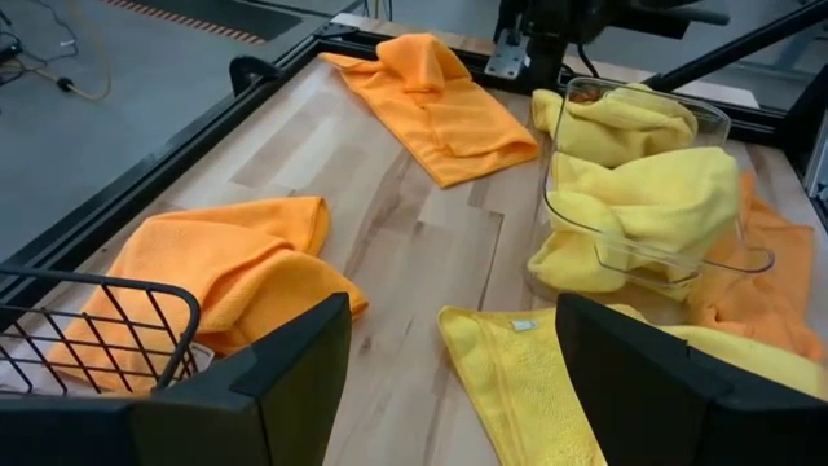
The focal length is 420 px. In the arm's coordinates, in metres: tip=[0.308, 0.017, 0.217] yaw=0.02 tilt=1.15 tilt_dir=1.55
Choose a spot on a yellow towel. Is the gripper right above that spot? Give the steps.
Yellow towel: pixel (505, 347)
Where the gripper would land: below the picture
Gap right in the picture ~ 0.072 m
Gap up in the picture ~ 0.104 m
Picture right, in the arm's axes = (cos(yaw), sin(yaw)) = (cos(0.02), sin(0.02)) = (1.000, 0.020)
Picture up, in the arm's axes = (-sin(yaw), cos(yaw)) = (-0.020, 1.000)
Move = gap right * picture right + gap up * picture up = 0.072 * (1.000, 0.020) + 0.104 * (-0.020, 1.000) = (0.070, 0.105) m
Goal = tip + move = (0.308, 0.017) + (0.070, 0.105) = (0.378, 0.122) m
Distance to move = sqrt(0.070**2 + 0.105**2) = 0.126 m
Lined up (within 0.02 m)? 0.126 >= 0.02, so no
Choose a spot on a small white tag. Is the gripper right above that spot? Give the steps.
Small white tag: pixel (522, 325)
Where the gripper would land: below the picture
Gap right in the picture ~ 0.095 m
Gap up in the picture ~ 0.134 m
Picture right, in the arm's axes = (cos(yaw), sin(yaw)) = (cos(0.02), sin(0.02)) = (1.000, 0.020)
Picture up, in the arm's axes = (-sin(yaw), cos(yaw)) = (-0.020, 1.000)
Move = gap right * picture right + gap up * picture up = 0.095 * (1.000, 0.020) + 0.134 * (-0.020, 1.000) = (0.092, 0.136) m
Goal = tip + move = (0.308, 0.017) + (0.092, 0.136) = (0.400, 0.153) m
Distance to move = sqrt(0.092**2 + 0.136**2) = 0.164 m
Lined up (within 0.02 m)? 0.164 >= 0.02, so no
